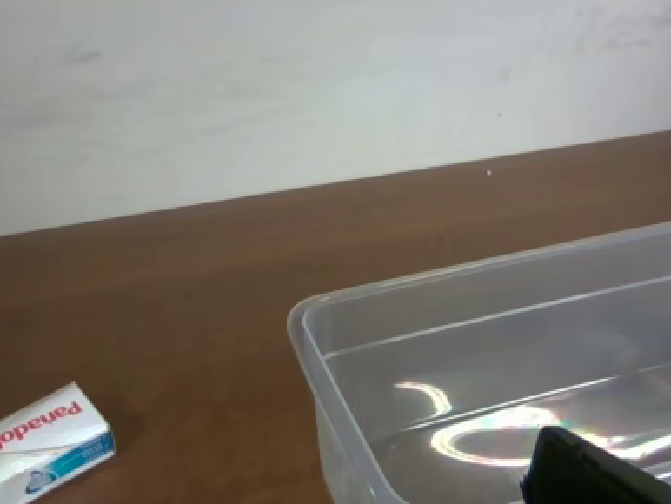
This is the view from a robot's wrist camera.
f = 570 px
tool tip to the container at x=612, y=336 along axis: 19.9 centimetres
left or right the container at x=612, y=336: right
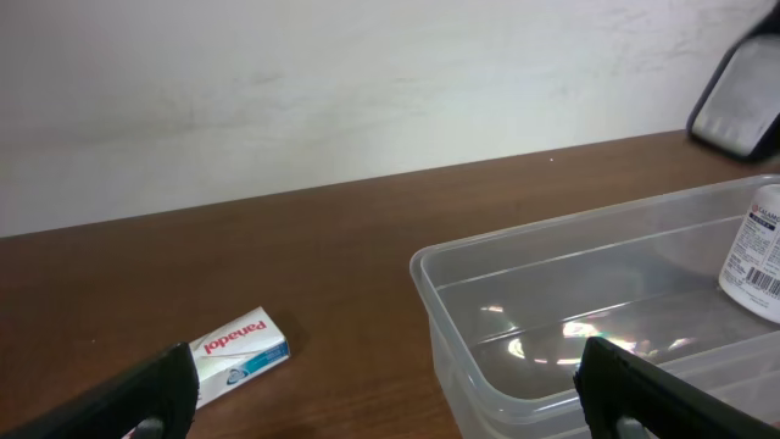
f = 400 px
tool tip to the container at x=605, y=272 along axis: 19.2 centimetres
left or right the container at x=605, y=272: right
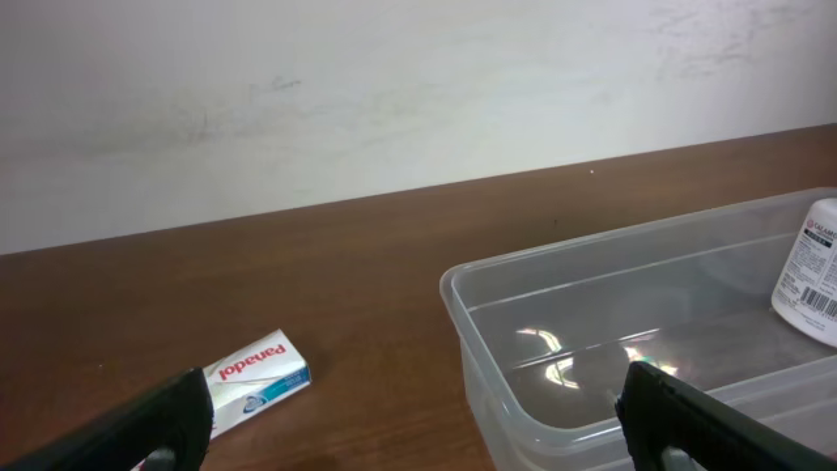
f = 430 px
tool tip to the container at x=649, y=292 along axis: 19.2 centimetres
left or right the container at x=649, y=292: right
